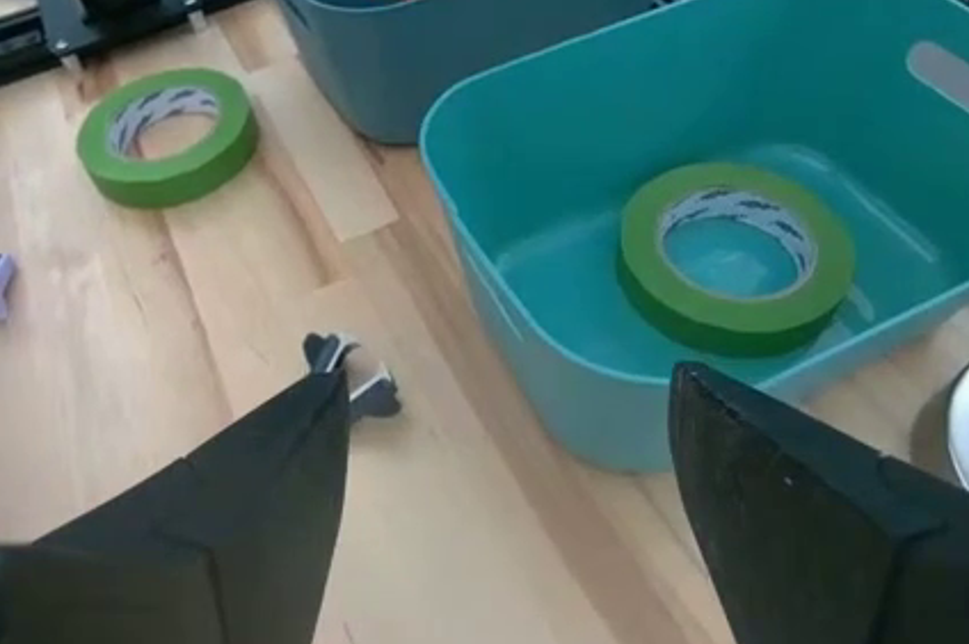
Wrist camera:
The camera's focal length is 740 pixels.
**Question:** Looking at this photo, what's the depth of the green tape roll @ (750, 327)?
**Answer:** 36.3 cm

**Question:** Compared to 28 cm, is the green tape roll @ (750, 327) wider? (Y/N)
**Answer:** N

